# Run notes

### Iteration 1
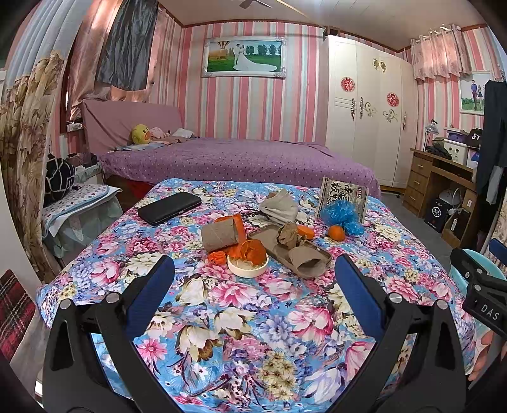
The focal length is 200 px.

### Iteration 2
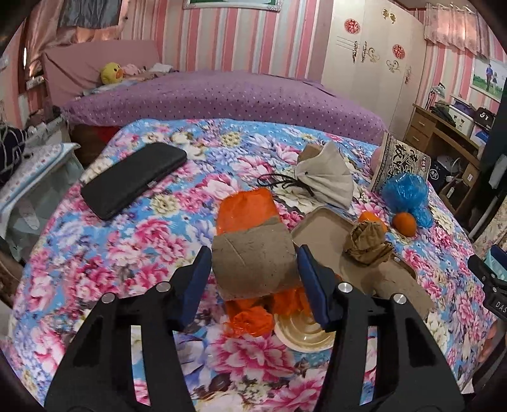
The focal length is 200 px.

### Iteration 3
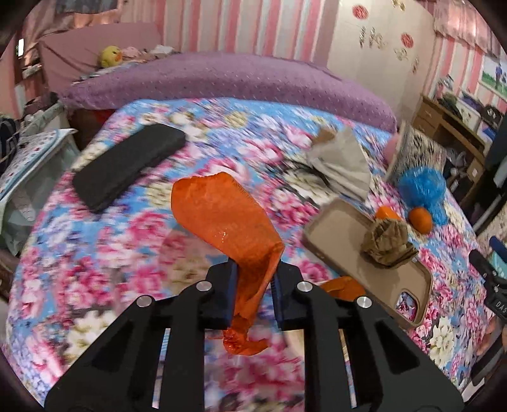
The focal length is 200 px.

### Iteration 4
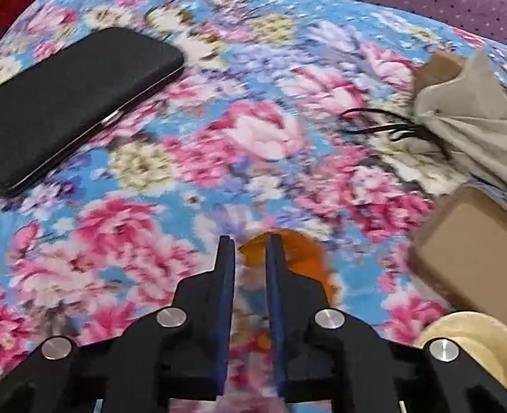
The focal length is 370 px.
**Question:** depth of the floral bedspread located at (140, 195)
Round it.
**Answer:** 17 cm

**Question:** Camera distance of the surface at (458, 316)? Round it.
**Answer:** 13 cm

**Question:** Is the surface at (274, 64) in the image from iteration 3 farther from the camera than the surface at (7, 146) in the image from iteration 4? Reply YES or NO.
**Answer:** YES

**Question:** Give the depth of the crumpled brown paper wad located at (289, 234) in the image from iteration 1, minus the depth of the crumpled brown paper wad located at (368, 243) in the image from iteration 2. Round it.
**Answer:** 16 cm

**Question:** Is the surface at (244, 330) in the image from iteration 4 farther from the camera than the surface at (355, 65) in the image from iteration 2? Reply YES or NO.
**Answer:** NO

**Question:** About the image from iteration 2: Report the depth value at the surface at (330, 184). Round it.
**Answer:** 23 cm

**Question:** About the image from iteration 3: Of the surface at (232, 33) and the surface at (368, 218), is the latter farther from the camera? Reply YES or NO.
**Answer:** NO

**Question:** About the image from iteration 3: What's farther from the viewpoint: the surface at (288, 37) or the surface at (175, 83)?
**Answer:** The surface at (288, 37)

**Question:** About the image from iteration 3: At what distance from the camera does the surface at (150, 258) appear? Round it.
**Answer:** 13 cm

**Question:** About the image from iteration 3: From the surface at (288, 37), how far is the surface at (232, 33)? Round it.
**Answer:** 76 cm

